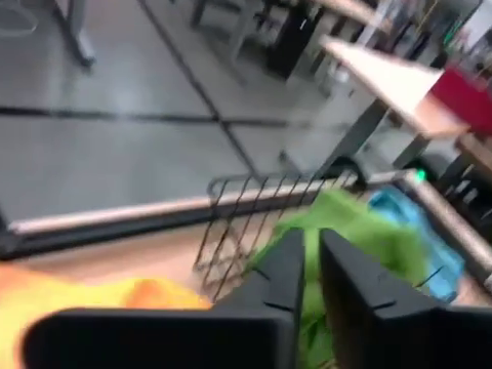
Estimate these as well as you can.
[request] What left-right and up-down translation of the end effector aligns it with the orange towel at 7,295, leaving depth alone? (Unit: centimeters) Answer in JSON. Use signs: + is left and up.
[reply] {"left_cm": 25.2, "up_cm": -13.2}
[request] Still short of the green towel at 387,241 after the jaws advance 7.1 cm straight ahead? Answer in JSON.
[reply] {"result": true}
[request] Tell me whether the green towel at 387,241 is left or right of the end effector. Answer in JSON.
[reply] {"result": "right"}
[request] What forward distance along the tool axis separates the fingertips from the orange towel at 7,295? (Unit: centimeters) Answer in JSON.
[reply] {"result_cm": 14.0}
